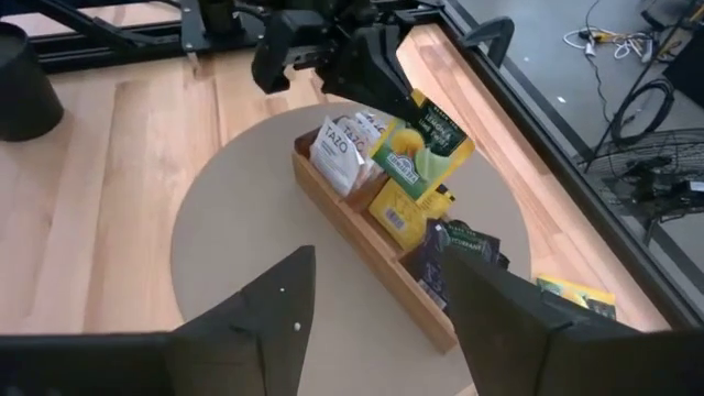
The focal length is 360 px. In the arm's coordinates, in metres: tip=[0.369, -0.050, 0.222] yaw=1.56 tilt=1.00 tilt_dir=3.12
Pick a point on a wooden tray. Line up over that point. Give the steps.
Wooden tray: at (380, 252)
Going straight down, the gripper lands at: (357, 391)
Gap right in the picture ≈ 0.019 m
Gap up in the picture ≈ 0.102 m
Picture right, in the arm's axes = (cos(yaw), sin(yaw)) = (cos(1.56), sin(1.56)) = (0.011, 1.000)
Picture up, in the arm's axes = (-sin(yaw), cos(yaw)) = (-1.000, 0.011)
Move = gap right × picture right + gap up × picture up = 0.019 × (0.011, 1.000) + 0.102 × (-1.000, 0.011) = (-0.102, 0.020) m
Goal = tip + move = (0.369, -0.050) + (-0.102, 0.020) = (0.267, -0.030) m
Distance to move = √((-0.102)² + 0.020²) = 0.104 m
Lined up already (within 0.02 m)? 0.104 ≥ 0.02, so no
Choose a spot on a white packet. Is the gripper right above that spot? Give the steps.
White packet: at (336, 158)
Going straight down, the gripper lands at: (357, 391)
Gap right in the picture ≈ -0.022 m
Gap up in the picture ≈ 0.194 m
Picture right, in the arm's axes = (cos(yaw), sin(yaw)) = (cos(1.56), sin(1.56)) = (0.011, 1.000)
Picture up, in the arm's axes = (-sin(yaw), cos(yaw)) = (-1.000, 0.011)
Move = gap right × picture right + gap up × picture up = -0.022 × (0.011, 1.000) + 0.194 × (-1.000, 0.011) = (-0.194, -0.020) m
Goal = tip + move = (0.369, -0.050) + (-0.194, -0.020) = (0.175, -0.070) m
Distance to move = √((-0.194)² + (-0.020)²) = 0.195 m
Lined up (within 0.02 m)? 0.195 ≥ 0.02, so no
